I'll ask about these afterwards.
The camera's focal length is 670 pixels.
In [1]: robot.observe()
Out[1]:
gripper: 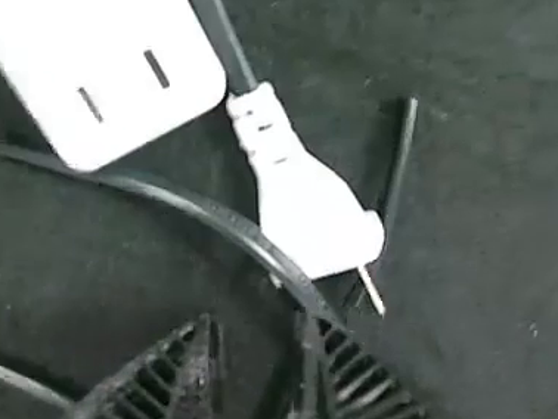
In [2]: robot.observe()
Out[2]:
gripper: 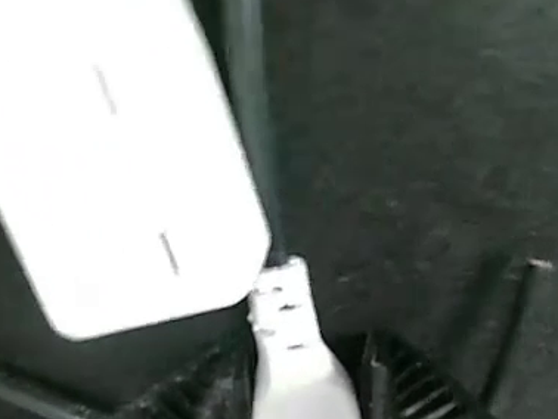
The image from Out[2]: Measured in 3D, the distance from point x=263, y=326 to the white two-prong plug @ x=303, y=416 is 1.7 centimeters.
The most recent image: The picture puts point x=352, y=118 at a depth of 10.8 centimeters.
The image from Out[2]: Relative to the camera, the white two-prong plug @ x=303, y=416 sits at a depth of 11.6 centimeters.
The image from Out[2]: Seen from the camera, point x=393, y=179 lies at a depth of 11.2 centimeters.
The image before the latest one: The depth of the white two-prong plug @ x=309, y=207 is 13.9 centimeters.
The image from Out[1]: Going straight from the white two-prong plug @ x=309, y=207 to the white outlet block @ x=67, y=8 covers 6.0 centimeters.
